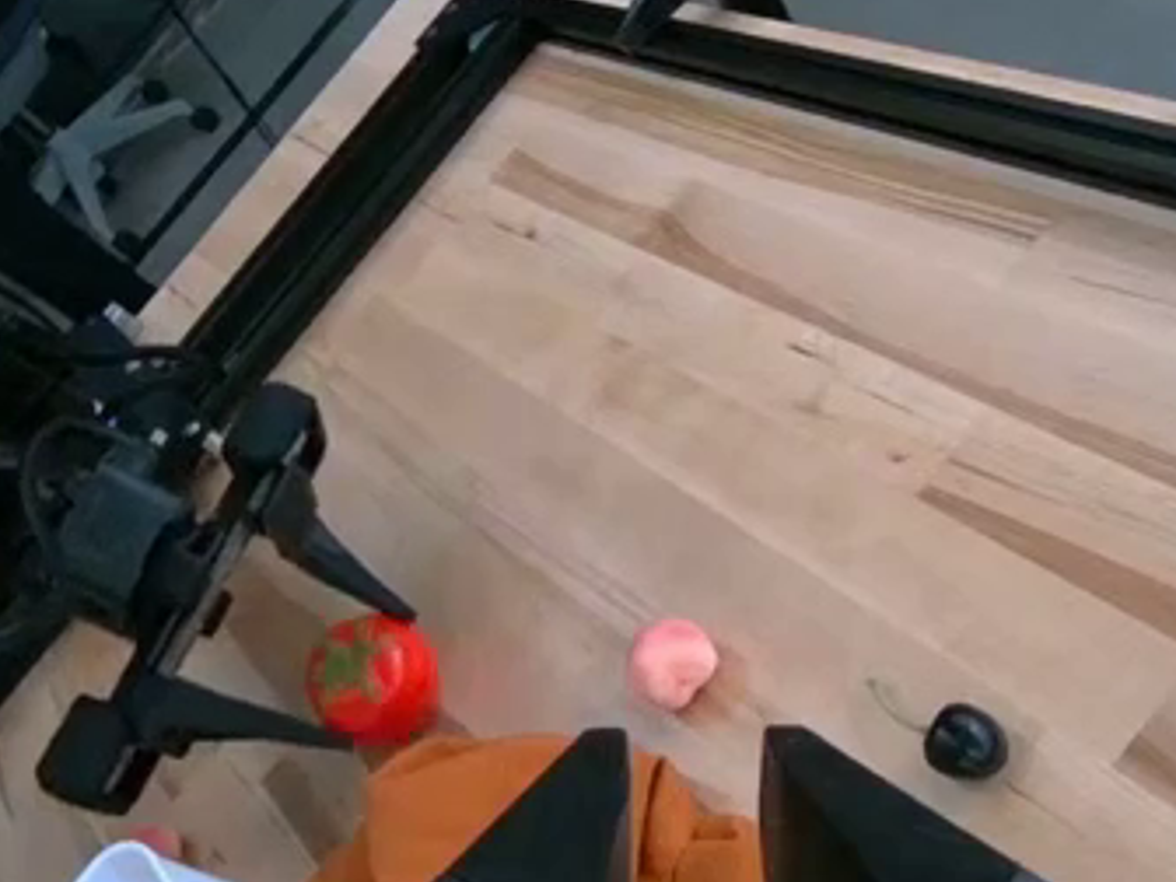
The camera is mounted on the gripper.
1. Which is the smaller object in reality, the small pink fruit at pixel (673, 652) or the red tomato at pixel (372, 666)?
the small pink fruit
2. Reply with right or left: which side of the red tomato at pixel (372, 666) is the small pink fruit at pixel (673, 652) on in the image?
right
